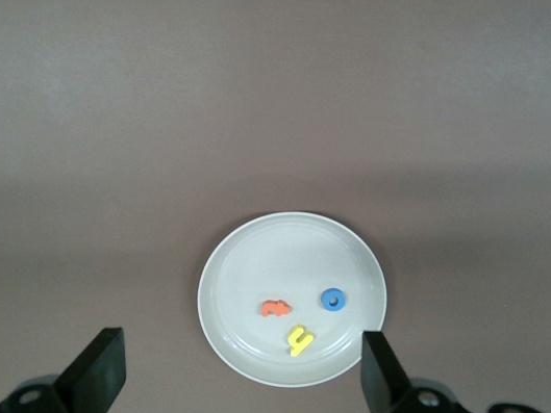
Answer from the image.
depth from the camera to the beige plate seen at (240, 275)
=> 43.8 cm
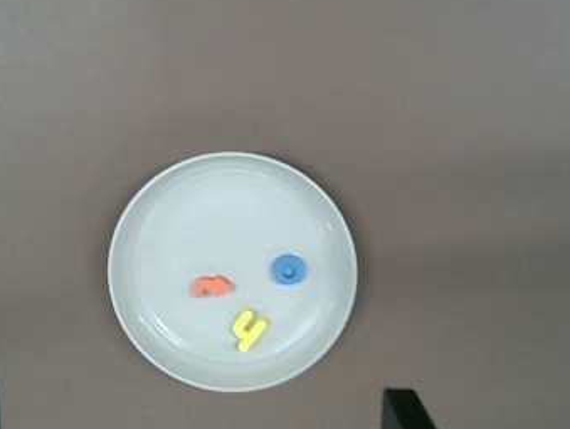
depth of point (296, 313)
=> 55.2 cm
